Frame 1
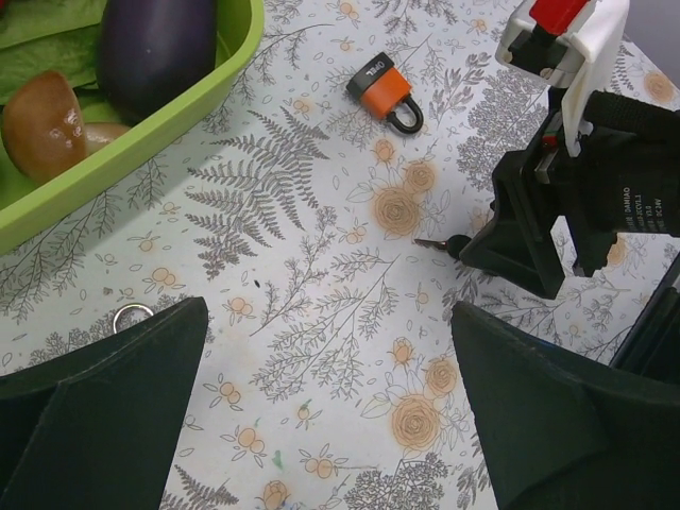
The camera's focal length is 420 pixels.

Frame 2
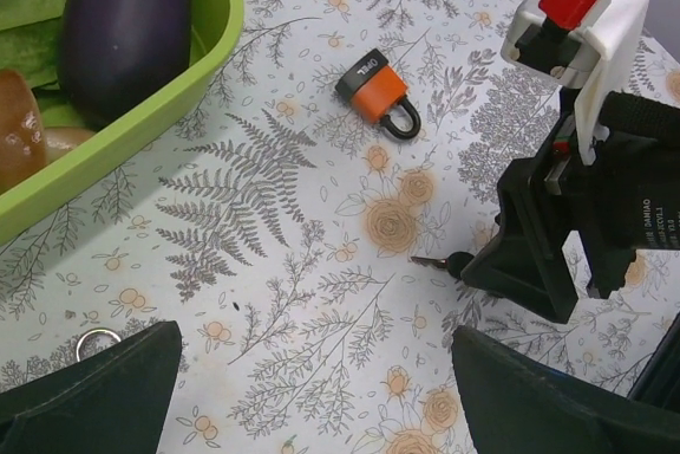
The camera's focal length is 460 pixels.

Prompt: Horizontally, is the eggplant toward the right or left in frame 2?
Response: left

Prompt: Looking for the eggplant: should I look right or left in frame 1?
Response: left

